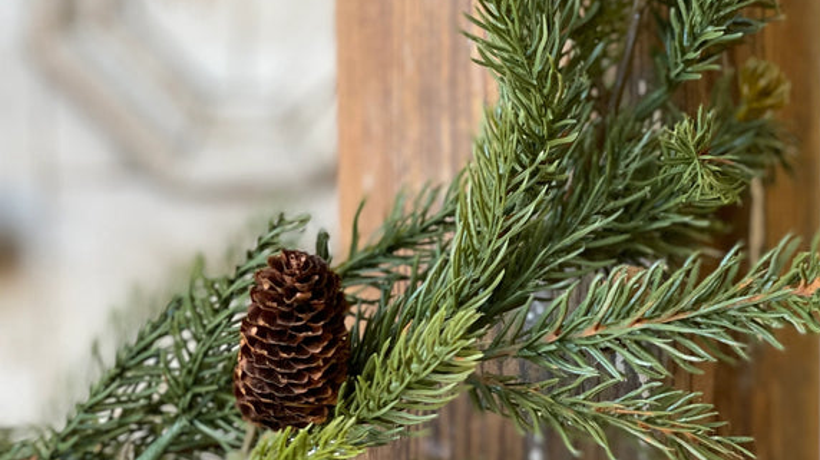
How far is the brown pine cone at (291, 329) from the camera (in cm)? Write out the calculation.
Edge pixels: (305, 251), (277, 430)
Physical size ≈ 5.0 cm
Size in pixels = √((305 − 277)² + (430 − 251)²) = 181 px
Focal length ≈ 3270 px
Depth = focal length × physical size / size in pixels = 3270 × 5.0 / 181 = 90.3 cm
